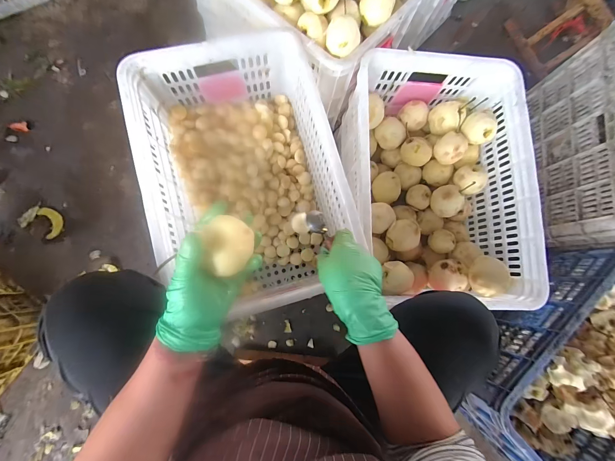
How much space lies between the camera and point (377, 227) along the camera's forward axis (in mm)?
669

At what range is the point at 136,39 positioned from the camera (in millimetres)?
873

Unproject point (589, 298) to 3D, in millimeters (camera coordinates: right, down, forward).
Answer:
(588, 142, 568)

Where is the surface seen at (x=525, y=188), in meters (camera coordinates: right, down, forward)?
(0.455, -0.088, 0.569)

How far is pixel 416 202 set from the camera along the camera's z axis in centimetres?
69.7

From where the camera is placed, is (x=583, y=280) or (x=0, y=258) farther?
(x=0, y=258)

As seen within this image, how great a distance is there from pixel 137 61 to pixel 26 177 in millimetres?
571

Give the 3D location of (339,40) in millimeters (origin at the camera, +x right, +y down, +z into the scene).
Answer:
(65, -388, 558)

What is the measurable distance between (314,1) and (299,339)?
0.789 m

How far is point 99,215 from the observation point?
30.26 inches

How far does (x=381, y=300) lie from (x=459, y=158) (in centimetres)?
47.8

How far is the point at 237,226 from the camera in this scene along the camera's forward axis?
0.304 meters

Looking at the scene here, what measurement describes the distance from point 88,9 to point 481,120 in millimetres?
1224

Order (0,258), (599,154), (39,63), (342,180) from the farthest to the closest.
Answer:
(39,63), (0,258), (599,154), (342,180)

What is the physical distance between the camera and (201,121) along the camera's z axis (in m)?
0.665

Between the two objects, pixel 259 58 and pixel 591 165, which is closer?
pixel 259 58

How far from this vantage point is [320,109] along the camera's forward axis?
0.543m

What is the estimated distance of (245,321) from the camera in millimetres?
748

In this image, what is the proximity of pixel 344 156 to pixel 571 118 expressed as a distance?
62.2 centimetres

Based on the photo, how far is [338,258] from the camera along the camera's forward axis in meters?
0.364

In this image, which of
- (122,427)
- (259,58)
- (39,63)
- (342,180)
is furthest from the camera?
(39,63)

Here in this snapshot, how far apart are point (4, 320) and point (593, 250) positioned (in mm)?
1402

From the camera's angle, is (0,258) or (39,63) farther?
(39,63)
